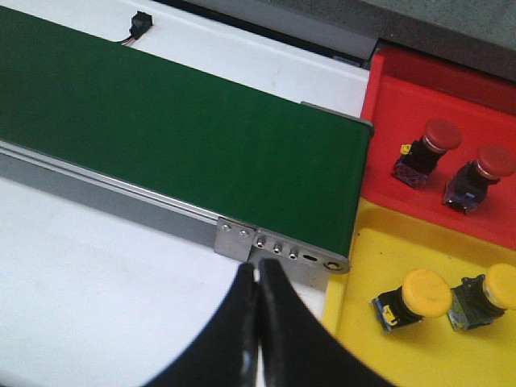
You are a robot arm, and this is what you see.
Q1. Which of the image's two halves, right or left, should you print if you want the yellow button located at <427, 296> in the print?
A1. right

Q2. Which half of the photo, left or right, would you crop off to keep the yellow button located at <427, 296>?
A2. left

